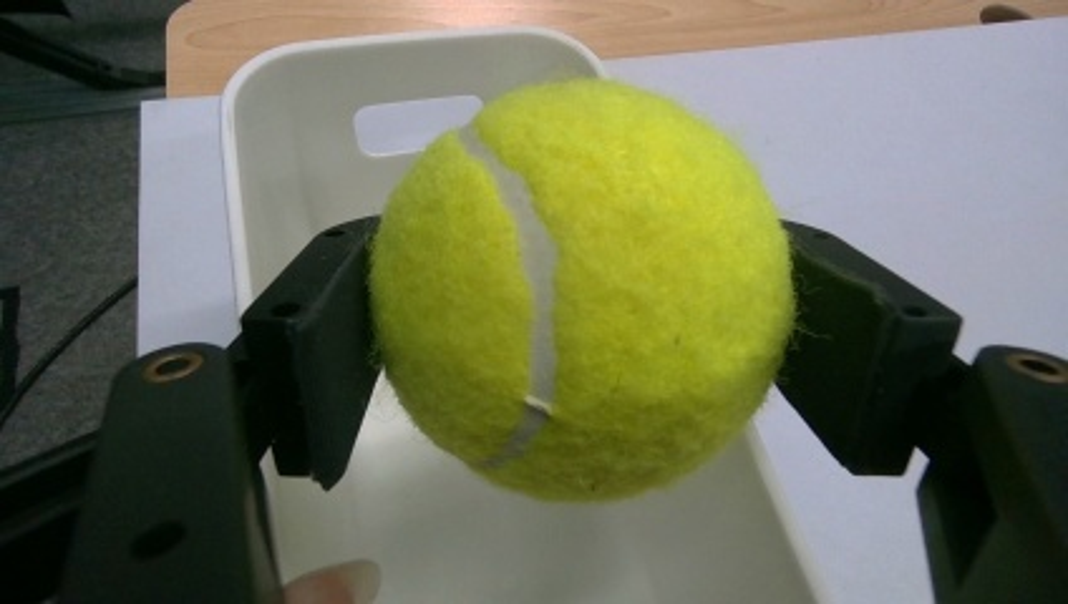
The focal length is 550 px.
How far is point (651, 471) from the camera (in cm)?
8.2
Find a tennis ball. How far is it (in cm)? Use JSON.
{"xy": [583, 295], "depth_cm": 7.3}
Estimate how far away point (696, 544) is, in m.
0.136
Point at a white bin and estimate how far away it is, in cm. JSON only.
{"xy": [469, 544], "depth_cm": 18.0}
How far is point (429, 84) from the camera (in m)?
0.165
